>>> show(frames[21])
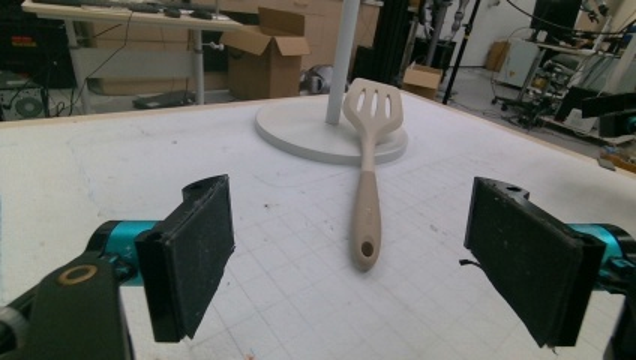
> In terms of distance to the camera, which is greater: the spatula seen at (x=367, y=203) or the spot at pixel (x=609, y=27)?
The spot at pixel (x=609, y=27)
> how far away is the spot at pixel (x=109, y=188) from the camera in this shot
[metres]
0.269m
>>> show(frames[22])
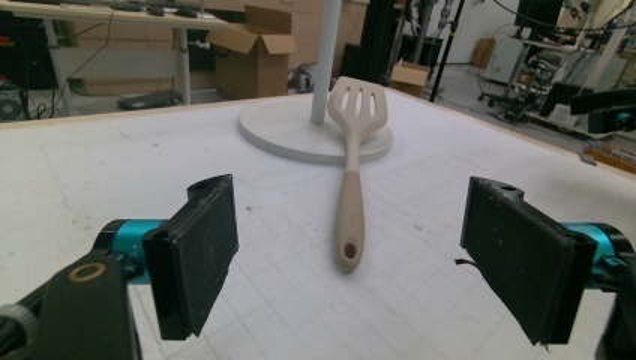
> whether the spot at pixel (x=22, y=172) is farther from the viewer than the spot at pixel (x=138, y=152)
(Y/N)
N
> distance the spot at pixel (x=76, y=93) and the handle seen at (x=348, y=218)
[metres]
2.550m
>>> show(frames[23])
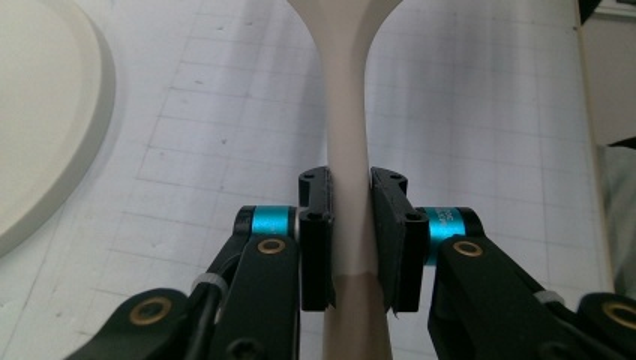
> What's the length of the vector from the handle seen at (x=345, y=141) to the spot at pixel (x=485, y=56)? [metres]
0.152m
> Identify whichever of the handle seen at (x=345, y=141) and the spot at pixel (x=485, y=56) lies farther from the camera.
The spot at pixel (x=485, y=56)
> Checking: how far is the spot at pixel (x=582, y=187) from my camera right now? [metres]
0.167m
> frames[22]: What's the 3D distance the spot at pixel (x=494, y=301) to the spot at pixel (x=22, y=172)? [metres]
0.384m
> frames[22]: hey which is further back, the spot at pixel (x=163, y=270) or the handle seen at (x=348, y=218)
The handle seen at (x=348, y=218)
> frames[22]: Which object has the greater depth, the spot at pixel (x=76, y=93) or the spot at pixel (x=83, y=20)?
The spot at pixel (x=76, y=93)
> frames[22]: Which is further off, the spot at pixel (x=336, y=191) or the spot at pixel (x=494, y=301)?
The spot at pixel (x=336, y=191)
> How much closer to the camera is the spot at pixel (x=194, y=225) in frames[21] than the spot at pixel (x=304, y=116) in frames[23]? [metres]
0.110m
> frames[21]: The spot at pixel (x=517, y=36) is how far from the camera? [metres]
3.859m
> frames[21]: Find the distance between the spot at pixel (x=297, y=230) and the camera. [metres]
0.257m
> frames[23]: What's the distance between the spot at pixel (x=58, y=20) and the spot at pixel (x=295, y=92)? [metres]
0.156m
